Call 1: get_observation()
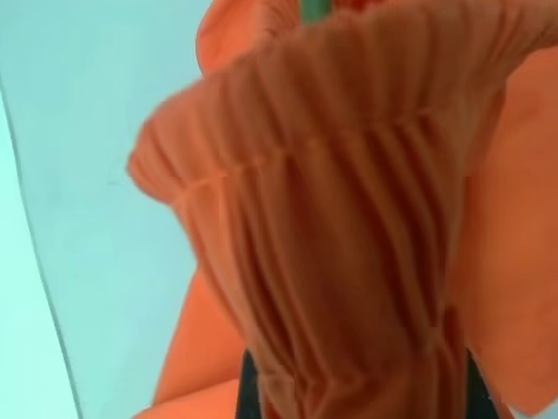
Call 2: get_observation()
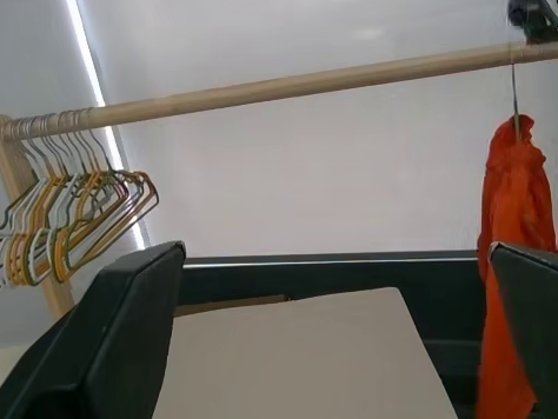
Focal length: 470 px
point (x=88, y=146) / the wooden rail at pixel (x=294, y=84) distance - 317 mm
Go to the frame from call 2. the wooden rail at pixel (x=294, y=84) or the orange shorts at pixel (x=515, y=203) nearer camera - the orange shorts
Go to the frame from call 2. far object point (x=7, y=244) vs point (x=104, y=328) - point (x=7, y=244)
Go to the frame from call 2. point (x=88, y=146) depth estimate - 695 mm
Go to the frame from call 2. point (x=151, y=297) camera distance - 83 mm
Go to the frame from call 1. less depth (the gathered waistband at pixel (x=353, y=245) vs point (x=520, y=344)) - the gathered waistband at pixel (x=353, y=245)
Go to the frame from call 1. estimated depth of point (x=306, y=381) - 73 mm
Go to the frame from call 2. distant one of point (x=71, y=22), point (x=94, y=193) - point (x=71, y=22)
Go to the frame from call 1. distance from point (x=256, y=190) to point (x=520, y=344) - 138 mm
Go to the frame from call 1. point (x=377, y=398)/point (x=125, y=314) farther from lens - point (x=125, y=314)
